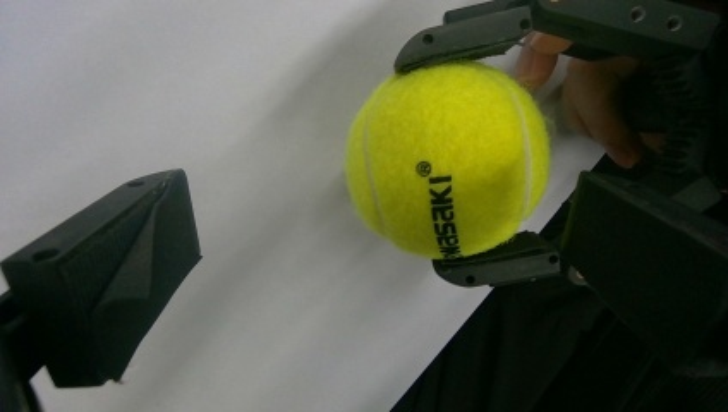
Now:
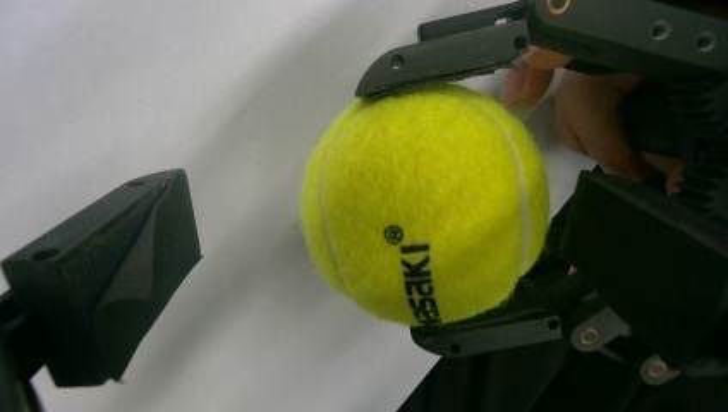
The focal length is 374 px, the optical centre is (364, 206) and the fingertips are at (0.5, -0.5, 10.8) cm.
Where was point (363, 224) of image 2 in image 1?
[399, 161]
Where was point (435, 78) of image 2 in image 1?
[457, 52]
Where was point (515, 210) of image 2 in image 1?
[520, 152]
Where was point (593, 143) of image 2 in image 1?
[595, 124]
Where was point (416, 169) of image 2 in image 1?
[442, 118]
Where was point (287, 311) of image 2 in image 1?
[321, 265]
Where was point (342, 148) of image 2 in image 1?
[383, 106]
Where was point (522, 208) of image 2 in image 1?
[526, 153]
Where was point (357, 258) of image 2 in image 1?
[394, 190]
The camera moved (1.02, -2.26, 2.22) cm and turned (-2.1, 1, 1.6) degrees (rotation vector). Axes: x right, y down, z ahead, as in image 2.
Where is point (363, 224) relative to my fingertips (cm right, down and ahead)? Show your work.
Match in image 1: (399, 161)
Lens distortion: small
Corrected for the turn = (399, 161) rotated by (2.1, -1, -1.6) degrees = (391, 146)
Shift in y = 146 - 224 = -78 px
Pixels from centre = 146 - 206 = -60 px
Depth = (focal length * move down - pixels from centre * move ahead) / shift = (374 * (-2.26) - (-60) * 2.22) / (-78) = (-845.24 - (-133.2)) / (-78) = -712.04 / (-78) = 9.1 cm
Right of the camera = (x - centre x) * depth / focal length = (363 - 364) * 9.1 / 374 = 0.0 cm
Down from the camera = (y - centre y) * depth / focal length = (224 - 206) * 9.1 / 374 = 0.4 cm
Offset = (right, down, depth) - fingertips = (0.0, 0.4, 9.1) - (0.5, -0.5, 10.8) = (-0.5, 0.9, -1.7) cm
Would the fingertips close on that exact spot? yes
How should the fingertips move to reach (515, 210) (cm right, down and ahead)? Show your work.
Match in image 1: (520, 152)
Lens distortion: small
Corrected for the turn = (520, 152) rotated by (2.1, -1, -1.6) degrees = (512, 134)
Shift in y = 134 - 210 = -76 px
Pixels from centre = 134 - 206 = -72 px
Depth = (focal length * move down - pixels from centre * move ahead) / shift = (374 * (-2.26) - (-72) * 2.22) / (-76) = (-845.24 - (-159.84)) / (-76) = -685.4 / (-76) = 9.0 cm
Right of the camera = (x - centre x) * depth / focal length = (515 - 364) * 9.0 / 374 = 3.6 cm
Down from the camera = (y - centre y) * depth / focal length = (210 - 206) * 9.0 / 374 = 0.1 cm
Offset = (right, down, depth) - fingertips = (3.6, 0.1, 9.0) - (0.5, -0.5, 10.8) = (3.1, 0.6, -1.8) cm
Would the fingertips close on that exact spot? maybe
